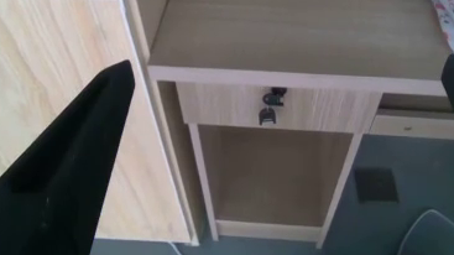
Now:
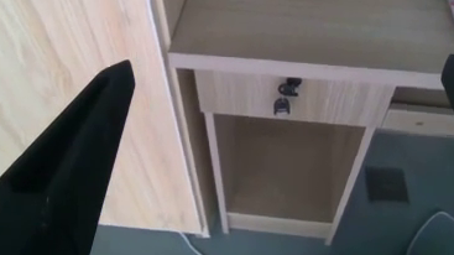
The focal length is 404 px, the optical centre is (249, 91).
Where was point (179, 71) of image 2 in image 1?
[161, 83]
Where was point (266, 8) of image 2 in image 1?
[248, 15]
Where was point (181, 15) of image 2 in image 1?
[160, 25]
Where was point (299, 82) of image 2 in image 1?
[285, 91]
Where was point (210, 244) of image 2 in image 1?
[200, 252]
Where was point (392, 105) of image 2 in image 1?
[380, 111]
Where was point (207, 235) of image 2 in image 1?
[196, 244]
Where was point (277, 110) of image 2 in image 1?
[263, 120]
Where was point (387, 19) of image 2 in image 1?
[372, 23]
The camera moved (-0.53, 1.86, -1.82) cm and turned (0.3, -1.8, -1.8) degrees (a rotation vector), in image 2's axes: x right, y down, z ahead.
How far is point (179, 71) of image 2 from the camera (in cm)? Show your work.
Match in image 1: (161, 83)
Lens distortion: small
Without the rotation = (161, 83) rotated by (-0.3, 1.8, 1.8) degrees = (174, 83)
Disparity in y = 83 − 71 = 12 px
Pixels from centre = 83 − 91 = -8 px
Depth = (focal length × move down − pixels from centre × move ahead) ÷ disparity = (404 × 1.86 − (-8) × (-1.82)) ÷ 12 = (751.44 − 14.56) ÷ 12 = 736.88 ÷ 12 = 61.4 cm
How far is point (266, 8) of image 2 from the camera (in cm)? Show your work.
Match in image 1: (248, 15)
Lens distortion: small
Without the rotation = (248, 15) rotated by (-0.3, 1.8, 1.8) degrees = (263, 17)
Disparity in y = 17 − 8 = 9 px, too small to triangulate
Estimated depth ≈ 61.7 cm
